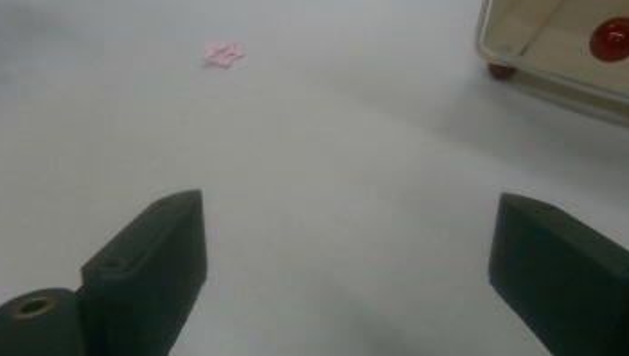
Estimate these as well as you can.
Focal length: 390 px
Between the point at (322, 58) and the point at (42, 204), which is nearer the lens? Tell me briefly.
Pretty sure it's the point at (42, 204).
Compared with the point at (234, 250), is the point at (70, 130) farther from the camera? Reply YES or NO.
YES
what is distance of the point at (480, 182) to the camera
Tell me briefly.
Roughly 7.6 inches.
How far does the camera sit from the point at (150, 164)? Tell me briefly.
Close to 8.8 inches.
